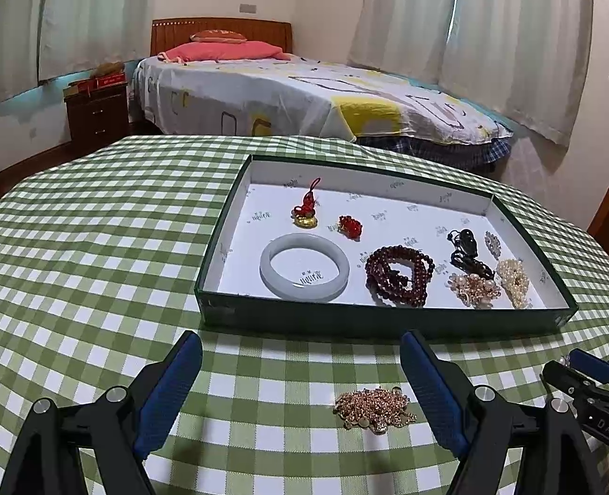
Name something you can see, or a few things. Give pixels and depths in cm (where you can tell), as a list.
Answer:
- round table (64, 261): 19.8 cm
- dark green tray (386, 320): 17.0 cm
- white jade bangle (304, 272)
- bed (301, 91): 57.1 cm
- nightstand (96, 109): 140.9 cm
- gold chain (375, 410)

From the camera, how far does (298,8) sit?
7.006ft

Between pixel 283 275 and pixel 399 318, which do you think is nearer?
pixel 399 318

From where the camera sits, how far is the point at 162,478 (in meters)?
0.098

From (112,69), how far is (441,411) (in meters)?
2.302

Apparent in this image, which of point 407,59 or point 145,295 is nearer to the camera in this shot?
point 145,295

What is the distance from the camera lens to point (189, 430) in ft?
0.404

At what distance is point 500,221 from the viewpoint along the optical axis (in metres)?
0.323

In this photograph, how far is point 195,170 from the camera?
354 millimetres

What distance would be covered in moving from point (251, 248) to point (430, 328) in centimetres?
15.4

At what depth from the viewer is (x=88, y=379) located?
0.423ft

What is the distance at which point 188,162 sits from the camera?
0.367 metres

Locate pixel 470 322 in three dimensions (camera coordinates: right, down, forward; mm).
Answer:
(116, 52, 175)

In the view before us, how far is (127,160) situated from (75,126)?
1.745 metres

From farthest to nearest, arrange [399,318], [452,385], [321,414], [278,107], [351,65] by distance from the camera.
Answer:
[351,65], [278,107], [399,318], [321,414], [452,385]

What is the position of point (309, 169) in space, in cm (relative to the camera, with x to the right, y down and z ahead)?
(0.6, -8.9, 32.8)

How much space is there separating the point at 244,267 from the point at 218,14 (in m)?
2.700

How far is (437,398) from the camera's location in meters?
0.075
